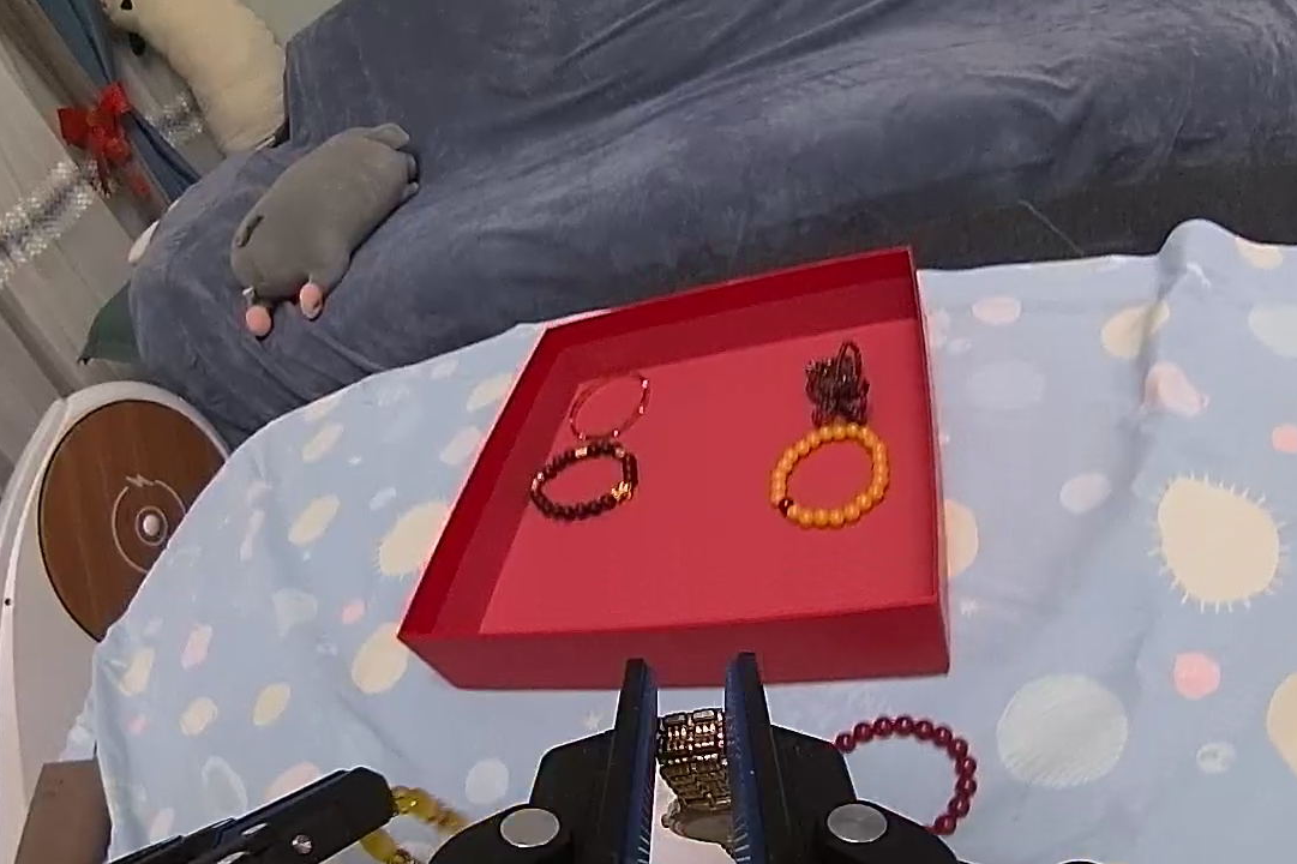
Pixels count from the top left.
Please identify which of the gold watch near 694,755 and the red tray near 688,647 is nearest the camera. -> the gold watch
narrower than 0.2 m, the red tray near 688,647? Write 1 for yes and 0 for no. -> 0
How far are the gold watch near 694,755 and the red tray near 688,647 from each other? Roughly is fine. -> 0.16 m
